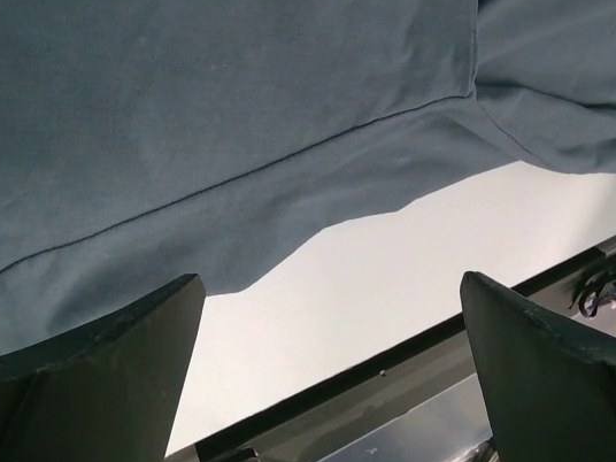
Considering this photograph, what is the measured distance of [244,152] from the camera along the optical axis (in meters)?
0.193

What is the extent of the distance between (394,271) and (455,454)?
0.640 m

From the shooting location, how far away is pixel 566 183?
35.6 centimetres

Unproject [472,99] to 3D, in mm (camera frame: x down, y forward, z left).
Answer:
(-67, 223, -84)

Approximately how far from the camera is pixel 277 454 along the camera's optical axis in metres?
0.423

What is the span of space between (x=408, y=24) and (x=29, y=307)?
0.195m

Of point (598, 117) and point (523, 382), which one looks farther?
point (598, 117)

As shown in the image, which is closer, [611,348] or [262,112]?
[611,348]

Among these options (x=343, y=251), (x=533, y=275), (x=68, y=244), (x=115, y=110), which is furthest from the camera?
(x=533, y=275)

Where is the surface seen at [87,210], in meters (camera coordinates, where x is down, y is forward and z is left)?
(-0.008, 0.176, 0.084)

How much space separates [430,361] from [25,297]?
376 millimetres

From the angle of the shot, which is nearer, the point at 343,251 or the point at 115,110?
the point at 115,110

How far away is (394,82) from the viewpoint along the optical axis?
0.656 feet

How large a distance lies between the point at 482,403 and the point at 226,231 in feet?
1.945

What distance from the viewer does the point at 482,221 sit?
0.332 m

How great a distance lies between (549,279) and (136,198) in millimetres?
448

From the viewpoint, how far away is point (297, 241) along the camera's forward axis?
23.8cm

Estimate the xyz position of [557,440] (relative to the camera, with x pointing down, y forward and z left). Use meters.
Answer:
(0.041, 0.083, -0.048)

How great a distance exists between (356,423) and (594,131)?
0.352m

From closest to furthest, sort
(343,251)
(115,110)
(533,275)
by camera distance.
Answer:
(115,110) < (343,251) < (533,275)

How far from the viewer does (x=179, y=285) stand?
13.5 centimetres

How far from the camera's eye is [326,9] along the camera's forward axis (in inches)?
6.66

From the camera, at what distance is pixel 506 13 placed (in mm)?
203
